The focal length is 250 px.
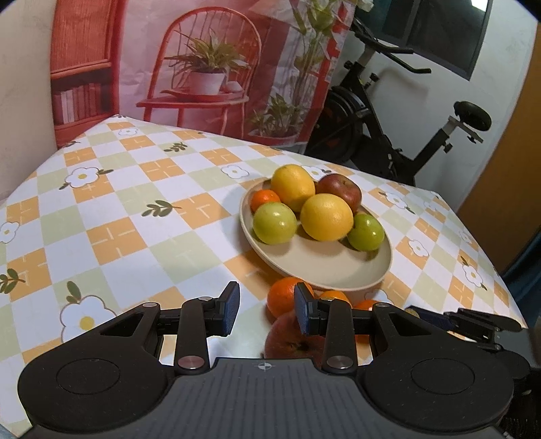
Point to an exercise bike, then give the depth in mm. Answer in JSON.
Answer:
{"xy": [370, 119], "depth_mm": 1175}

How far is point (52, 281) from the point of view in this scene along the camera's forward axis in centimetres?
17.3

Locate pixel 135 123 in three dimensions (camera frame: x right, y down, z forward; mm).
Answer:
(-283, -228, 464)

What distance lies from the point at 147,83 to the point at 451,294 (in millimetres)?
912

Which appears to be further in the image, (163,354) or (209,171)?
(209,171)

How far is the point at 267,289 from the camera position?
24.0cm

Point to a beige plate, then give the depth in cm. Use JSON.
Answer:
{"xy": [321, 266], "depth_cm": 27.4}

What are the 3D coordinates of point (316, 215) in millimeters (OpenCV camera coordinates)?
(56, -14, 273)

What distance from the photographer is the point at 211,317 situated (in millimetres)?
99

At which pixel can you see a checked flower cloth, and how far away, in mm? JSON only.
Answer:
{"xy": [135, 209], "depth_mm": 274}

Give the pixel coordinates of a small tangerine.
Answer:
(264, 199)

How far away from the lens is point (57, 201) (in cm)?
24.4

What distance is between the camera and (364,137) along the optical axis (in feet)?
4.059

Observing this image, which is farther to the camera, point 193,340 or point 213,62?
point 213,62

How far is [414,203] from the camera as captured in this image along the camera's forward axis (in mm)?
485

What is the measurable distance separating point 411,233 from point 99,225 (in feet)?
1.515

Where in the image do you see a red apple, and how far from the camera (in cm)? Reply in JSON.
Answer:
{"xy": [339, 190], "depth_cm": 31.1}

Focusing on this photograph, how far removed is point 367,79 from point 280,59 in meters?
0.546

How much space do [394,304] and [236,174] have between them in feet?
0.945

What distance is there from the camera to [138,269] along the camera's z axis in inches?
8.55

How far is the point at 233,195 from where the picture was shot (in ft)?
1.119

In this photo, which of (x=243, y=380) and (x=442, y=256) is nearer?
(x=243, y=380)
